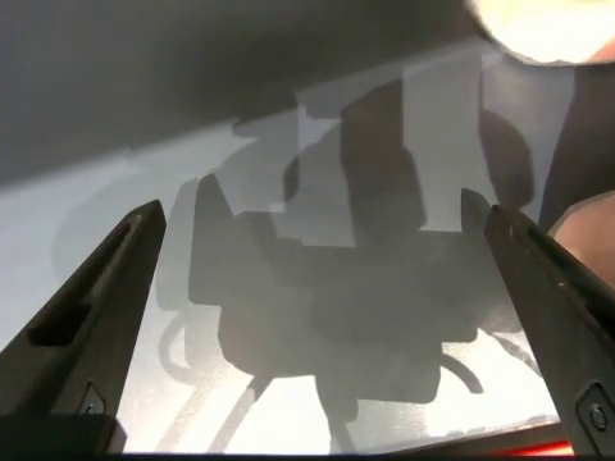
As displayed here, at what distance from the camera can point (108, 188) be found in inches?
6.51

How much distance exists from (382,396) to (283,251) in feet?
0.208

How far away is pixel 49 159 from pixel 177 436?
12.2cm

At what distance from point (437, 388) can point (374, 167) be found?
3.29 inches

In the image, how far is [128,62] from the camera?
16.7cm

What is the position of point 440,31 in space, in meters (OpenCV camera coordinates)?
(0.049, -0.073, 0.155)

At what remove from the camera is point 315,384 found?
0.150 meters

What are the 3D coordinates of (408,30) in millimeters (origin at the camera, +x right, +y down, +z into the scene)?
(37, -74, 156)

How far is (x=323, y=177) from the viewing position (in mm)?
156

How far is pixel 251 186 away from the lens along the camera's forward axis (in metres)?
0.159

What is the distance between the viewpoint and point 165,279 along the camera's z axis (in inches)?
6.29

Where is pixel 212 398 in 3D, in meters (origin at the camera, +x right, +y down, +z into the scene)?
(-0.036, 0.063, 0.155)

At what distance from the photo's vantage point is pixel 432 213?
0.151 metres

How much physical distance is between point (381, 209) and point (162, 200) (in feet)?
0.275

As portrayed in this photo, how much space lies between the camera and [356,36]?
158 millimetres

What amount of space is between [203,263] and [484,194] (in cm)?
10.6

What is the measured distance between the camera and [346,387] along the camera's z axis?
151mm

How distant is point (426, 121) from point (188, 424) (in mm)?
143
